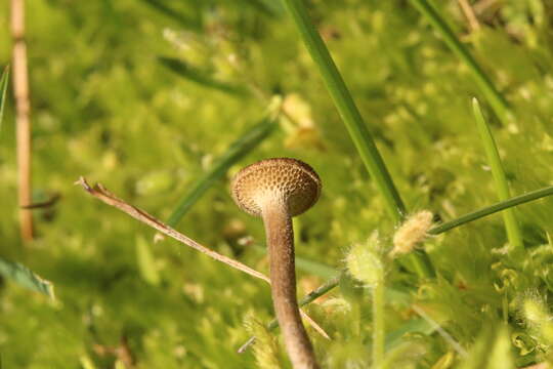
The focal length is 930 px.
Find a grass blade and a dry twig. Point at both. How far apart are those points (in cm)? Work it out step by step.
Grass blade: at (498, 175), depth ≈ 15.8 cm
Dry twig: at (177, 235), depth ≈ 16.8 cm
Offset across the image ≈ 5.7 cm
Depth offset = 16.8 - 15.8 = 1.0 cm
Straight-line distance = √(offset across the image² + depth offset²) = √(5.7² + 1.0²) = 5.8 cm
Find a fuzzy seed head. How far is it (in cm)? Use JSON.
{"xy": [412, 233], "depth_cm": 14.4}
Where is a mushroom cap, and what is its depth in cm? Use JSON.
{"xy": [277, 186], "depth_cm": 16.1}
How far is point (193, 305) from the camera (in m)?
0.214
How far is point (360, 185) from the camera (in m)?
0.203
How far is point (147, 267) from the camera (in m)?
0.223
